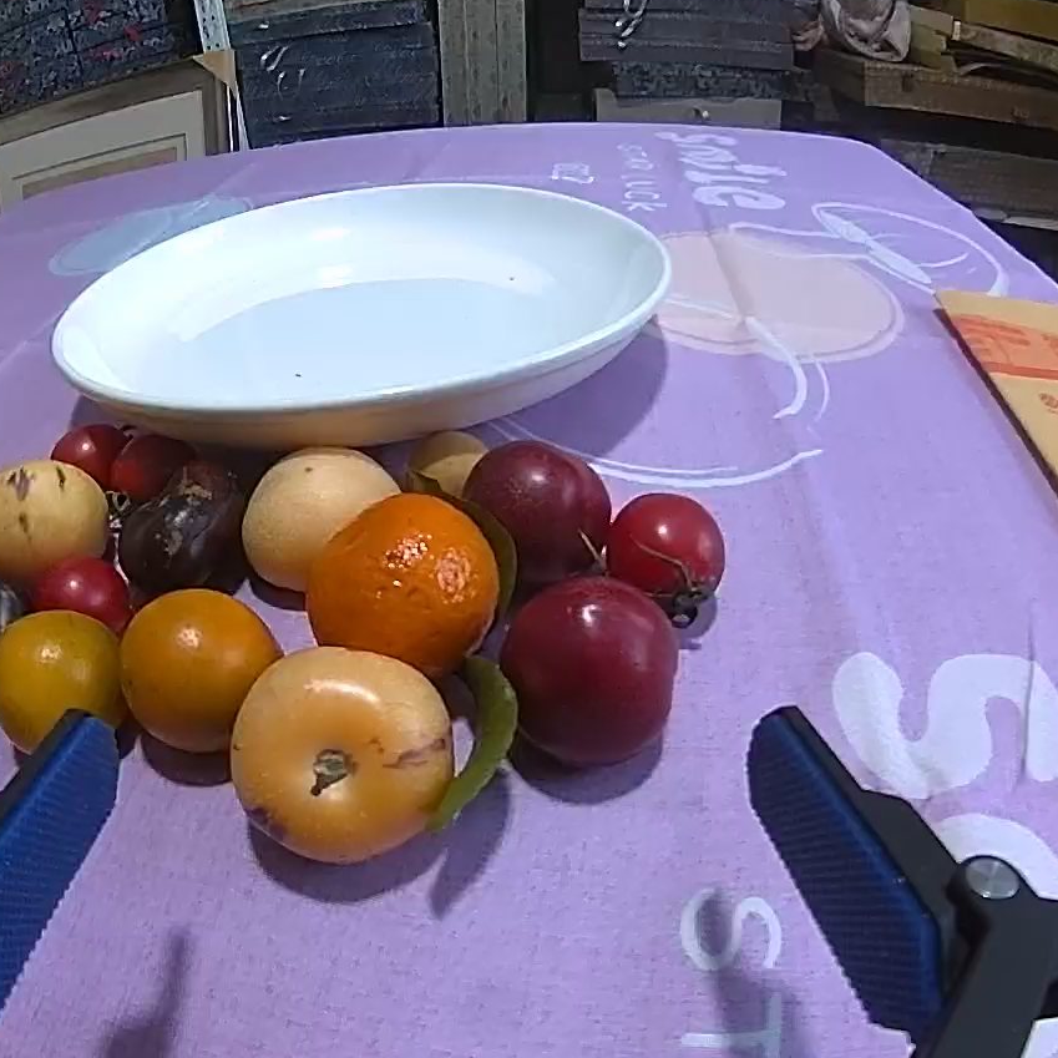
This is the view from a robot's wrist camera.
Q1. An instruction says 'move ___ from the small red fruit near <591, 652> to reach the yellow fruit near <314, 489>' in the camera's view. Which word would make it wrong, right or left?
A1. right

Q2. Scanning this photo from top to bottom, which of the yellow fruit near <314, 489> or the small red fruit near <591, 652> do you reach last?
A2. the small red fruit

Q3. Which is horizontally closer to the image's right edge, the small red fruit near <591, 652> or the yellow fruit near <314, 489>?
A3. the small red fruit

